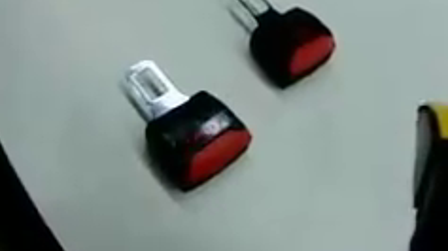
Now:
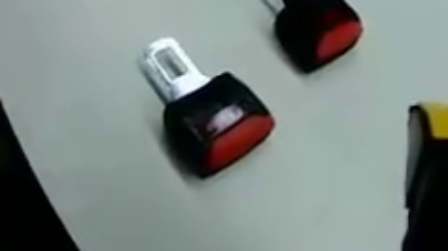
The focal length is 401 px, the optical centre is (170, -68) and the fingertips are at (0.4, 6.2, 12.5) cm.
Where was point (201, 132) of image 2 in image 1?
[182, 147]
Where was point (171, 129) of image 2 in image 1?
[152, 145]
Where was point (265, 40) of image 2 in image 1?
[240, 58]
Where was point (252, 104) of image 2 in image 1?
[229, 120]
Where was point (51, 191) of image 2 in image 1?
[40, 204]
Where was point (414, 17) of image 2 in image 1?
[389, 28]
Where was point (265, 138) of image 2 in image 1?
[243, 152]
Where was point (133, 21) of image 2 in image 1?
[113, 47]
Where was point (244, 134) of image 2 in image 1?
[223, 149]
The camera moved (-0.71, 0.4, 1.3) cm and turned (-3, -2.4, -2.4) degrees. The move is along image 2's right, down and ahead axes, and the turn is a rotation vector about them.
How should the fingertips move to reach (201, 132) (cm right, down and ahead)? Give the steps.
Match in image 1: (182, 147)
Lens distortion: too large to triangulate
Estimated depth ~ 18.7 cm
Right of the camera ~ 1.6 cm
Down from the camera ~ 10.3 cm
Offset = (right, down, depth) - fingertips = (1.6, 10.3, 18.7) - (0.4, 6.2, 12.5) = (1.2, 4.1, 6.2) cm
Would the fingertips close on that exact spot? no
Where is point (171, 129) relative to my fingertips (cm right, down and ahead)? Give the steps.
Match in image 1: (152, 145)
Lens distortion: too large to triangulate
Estimated depth ~ 20.2 cm
Right of the camera ~ 0.0 cm
Down from the camera ~ 10.9 cm
Offset = (right, down, depth) - fingertips = (0.0, 10.9, 20.2) - (0.4, 6.2, 12.5) = (-0.4, 4.7, 7.7) cm
Would the fingertips close on that exact spot? no
